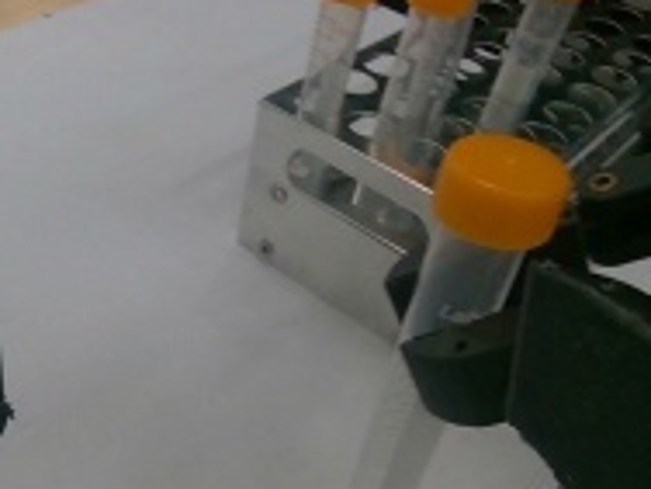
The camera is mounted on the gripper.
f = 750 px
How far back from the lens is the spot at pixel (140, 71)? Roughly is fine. Roughly 44 cm.
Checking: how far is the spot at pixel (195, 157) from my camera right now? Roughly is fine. Approximately 39 cm.
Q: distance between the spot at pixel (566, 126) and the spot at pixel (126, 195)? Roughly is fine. Looks like 19 cm.
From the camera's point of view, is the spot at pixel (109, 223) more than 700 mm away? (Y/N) N.
